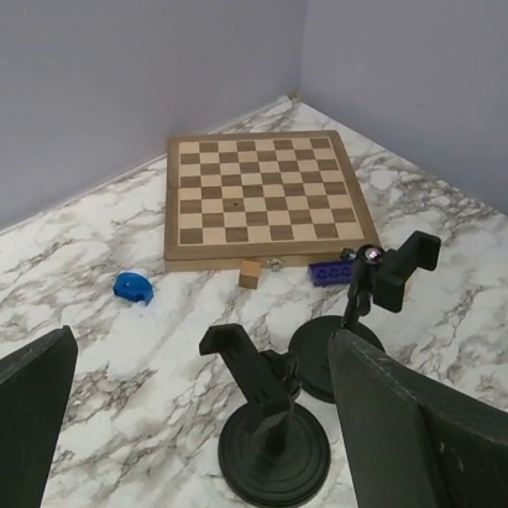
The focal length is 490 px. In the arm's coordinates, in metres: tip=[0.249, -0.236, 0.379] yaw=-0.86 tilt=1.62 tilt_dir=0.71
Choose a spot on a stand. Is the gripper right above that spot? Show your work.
Stand: at (275, 457)
Where the gripper would land: below the picture
Error right in the picture ≈ 0.056 m
Error up in the picture ≈ 0.106 m
Picture right, in the arm's axes = (cos(yaw), sin(yaw)) = (cos(-0.86), sin(-0.86)) = (0.652, -0.758)
Picture up, in the arm's axes = (-sin(yaw), cos(yaw)) = (0.758, 0.652)
Move = error right × picture right + error up × picture up = 0.056 × (0.652, -0.758) + 0.106 × (0.758, 0.652) = (0.117, 0.027) m
Goal = tip + move = (0.249, -0.236) + (0.117, 0.027) = (0.366, -0.209) m
Length of the move = √(0.117² + 0.027²) = 0.120 m
Lined up (within 0.02 m)? 0.120 ≥ 0.02, so no
